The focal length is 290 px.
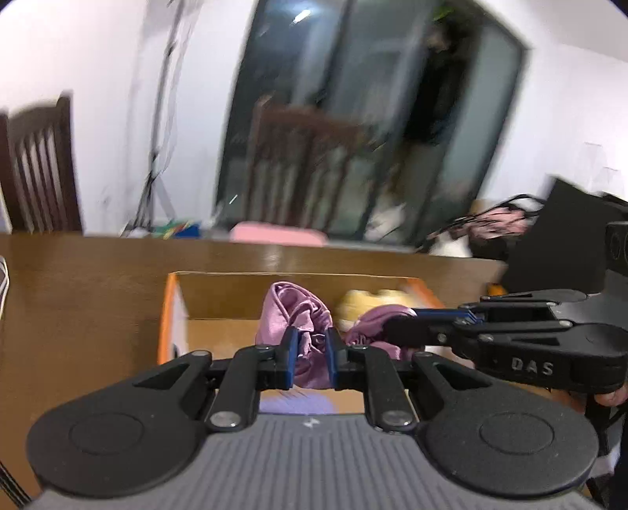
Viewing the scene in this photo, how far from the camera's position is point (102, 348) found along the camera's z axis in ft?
0.828

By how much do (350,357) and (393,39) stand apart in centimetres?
217.3

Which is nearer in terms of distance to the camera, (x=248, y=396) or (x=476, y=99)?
(x=248, y=396)

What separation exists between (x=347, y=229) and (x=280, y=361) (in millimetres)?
2262

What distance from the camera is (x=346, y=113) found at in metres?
1.810

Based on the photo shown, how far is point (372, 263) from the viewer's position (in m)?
0.563

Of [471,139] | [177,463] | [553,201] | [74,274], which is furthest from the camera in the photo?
[471,139]

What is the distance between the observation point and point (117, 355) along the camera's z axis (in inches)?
9.99

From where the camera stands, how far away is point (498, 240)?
1.714 meters

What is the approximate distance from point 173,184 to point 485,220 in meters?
2.157

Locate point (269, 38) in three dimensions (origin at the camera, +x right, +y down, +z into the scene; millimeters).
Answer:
(-265, -1342, 1367)

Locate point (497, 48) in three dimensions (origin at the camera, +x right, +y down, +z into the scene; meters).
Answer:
(1.569, -1.828, 1.616)

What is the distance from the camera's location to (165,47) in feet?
3.638

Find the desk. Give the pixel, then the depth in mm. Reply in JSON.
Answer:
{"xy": [78, 298], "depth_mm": 292}

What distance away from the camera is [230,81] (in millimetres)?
1365

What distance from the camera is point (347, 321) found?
0.356 meters

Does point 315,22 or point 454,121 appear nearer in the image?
point 315,22

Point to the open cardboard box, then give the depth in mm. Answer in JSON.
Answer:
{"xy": [172, 310], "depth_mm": 257}

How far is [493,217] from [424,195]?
0.667 m

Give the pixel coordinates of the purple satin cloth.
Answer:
(292, 317)
